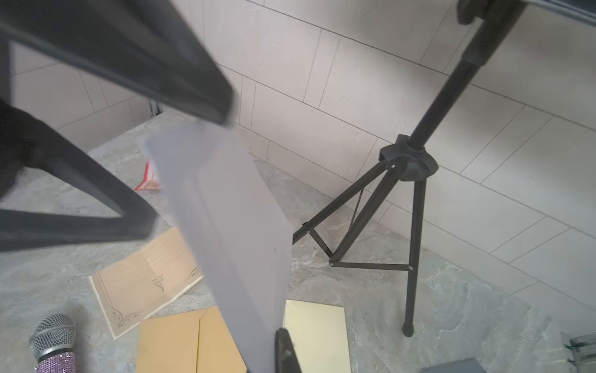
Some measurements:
1. How much farther into the scene does the spot at [287, 107] lie than the spot at [548, 85] in centimeters? Tell me briefly.
Estimated 17.6 centimeters.
2. Tell me the distance from the viewpoint to the spot at [452, 217]. (Unit: centimeters) Tell me briefly.
The depth is 55.0 centimeters.
3. the camera and the spot at [118, 325] less than 50 centimeters apart? (Y/N)
Y
4. Judging from the image, how far is the spot at [125, 305] from the spot at [287, 107] in centimeters? Tell me briefly.
About 48.5 centimeters apart.
5. Are the camera and the spot at [387, 16] separated by more than 30 centimeters? (Y/N)
Y
6. How far is the spot at [293, 312] from me, looking through this camera in centimeters? Tell me briefly.
Close to 43.0 centimeters.
7. Depth of the spot at [125, 305] from the viewer in centimeters? Tell me briefly.
I'd say 36.3 centimeters.
